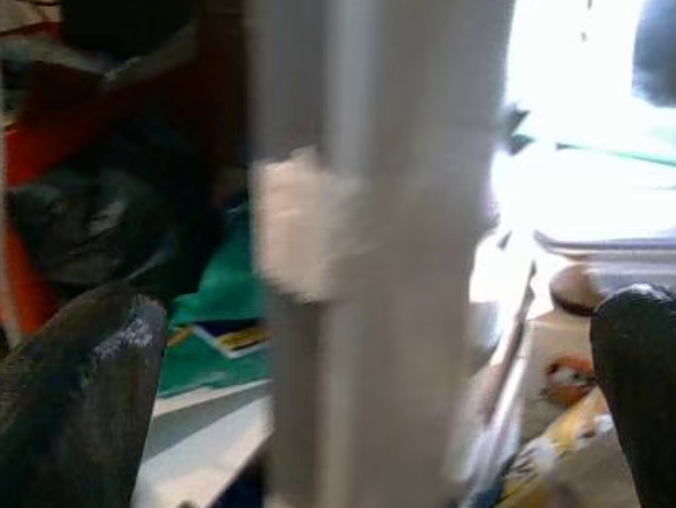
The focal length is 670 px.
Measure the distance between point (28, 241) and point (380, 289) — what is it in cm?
40.1

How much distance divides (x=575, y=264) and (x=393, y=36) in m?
0.21

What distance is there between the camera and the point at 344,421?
0.23 meters

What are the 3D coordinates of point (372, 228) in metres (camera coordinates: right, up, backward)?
(0.010, 0.008, -0.198)

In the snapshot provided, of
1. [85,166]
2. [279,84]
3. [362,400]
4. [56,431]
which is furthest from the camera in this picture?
[85,166]

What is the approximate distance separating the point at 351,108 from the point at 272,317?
0.07m

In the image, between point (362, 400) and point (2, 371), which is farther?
point (362, 400)

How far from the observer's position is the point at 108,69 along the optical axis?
59.9 cm

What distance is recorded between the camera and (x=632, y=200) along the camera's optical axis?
0.34m

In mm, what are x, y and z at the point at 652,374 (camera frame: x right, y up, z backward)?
(39, -15, -82)

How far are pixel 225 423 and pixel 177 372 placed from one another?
0.184ft

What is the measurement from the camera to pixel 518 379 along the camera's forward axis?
0.46 meters

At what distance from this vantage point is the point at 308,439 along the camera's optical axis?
0.23 metres

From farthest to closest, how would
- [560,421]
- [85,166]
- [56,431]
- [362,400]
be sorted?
[85,166]
[560,421]
[362,400]
[56,431]

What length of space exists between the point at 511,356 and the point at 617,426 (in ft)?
1.21

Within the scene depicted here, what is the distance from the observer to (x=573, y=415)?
404 mm

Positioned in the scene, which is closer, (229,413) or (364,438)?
(364,438)

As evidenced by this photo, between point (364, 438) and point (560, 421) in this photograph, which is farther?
point (560, 421)

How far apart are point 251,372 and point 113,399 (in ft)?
1.49

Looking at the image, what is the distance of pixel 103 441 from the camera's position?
2.91 inches

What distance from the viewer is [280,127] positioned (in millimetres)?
178

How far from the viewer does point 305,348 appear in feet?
0.69

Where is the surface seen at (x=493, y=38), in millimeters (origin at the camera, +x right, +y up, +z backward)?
(60, 84, -260)
